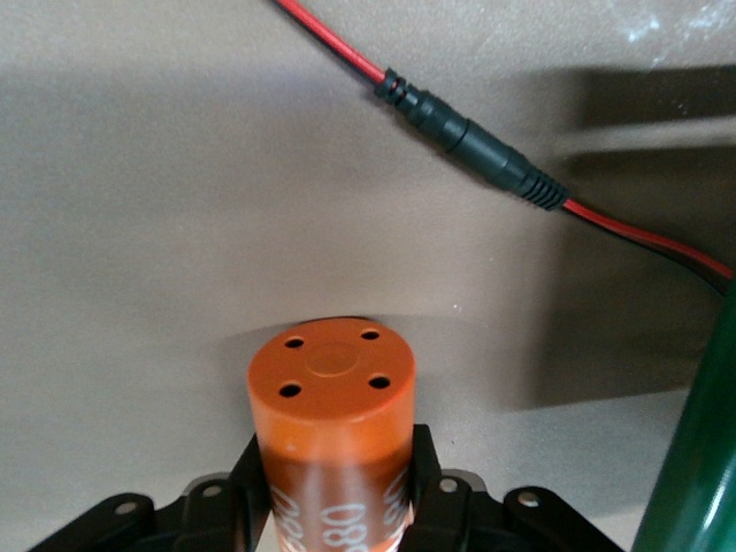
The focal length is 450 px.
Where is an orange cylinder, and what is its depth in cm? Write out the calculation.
Position in the image: (330, 384)
Endpoints: (257, 435), (411, 435)
Span in pixels = 411 - 257 = 154 px
Real span ~ 4.1 cm
Distance = focal length * real span / span in pixels = 450 * 4.1 / 154 = 12.0 cm
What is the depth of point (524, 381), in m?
0.162
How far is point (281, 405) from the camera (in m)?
0.107
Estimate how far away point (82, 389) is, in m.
0.139
